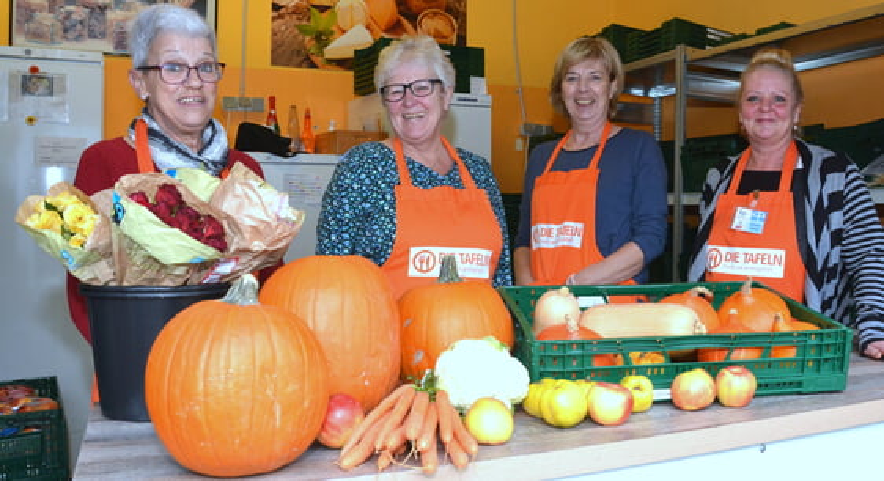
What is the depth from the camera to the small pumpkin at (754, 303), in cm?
147.8
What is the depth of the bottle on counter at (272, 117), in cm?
447.7
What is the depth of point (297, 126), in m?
4.555
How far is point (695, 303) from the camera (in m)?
1.477
